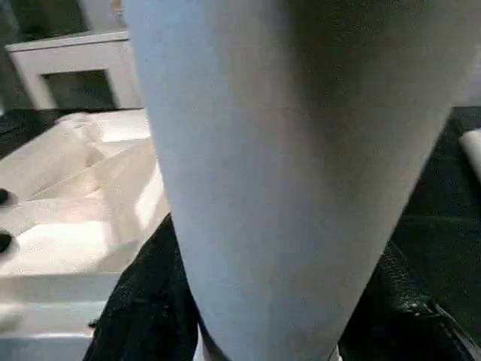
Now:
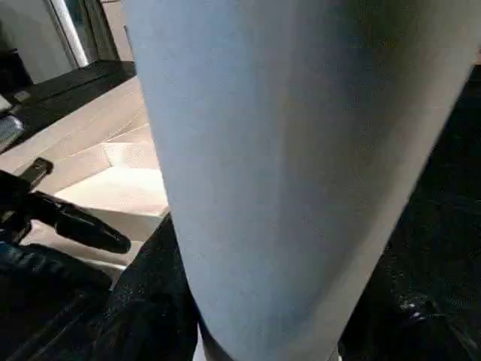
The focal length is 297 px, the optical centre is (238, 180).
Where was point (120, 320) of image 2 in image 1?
on the gripper
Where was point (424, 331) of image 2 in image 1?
on the gripper
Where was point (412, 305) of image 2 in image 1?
on the gripper
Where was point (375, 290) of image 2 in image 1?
on the gripper
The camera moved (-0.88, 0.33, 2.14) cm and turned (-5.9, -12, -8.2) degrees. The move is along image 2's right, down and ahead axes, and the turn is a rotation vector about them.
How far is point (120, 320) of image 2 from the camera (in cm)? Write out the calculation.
Same point in image 1: it moves with the camera, so can't triangulate
Depth ≈ 6.3 cm
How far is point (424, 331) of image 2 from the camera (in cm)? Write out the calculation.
Same point in image 1: it moves with the camera, so can't triangulate
Depth ≈ 6.1 cm
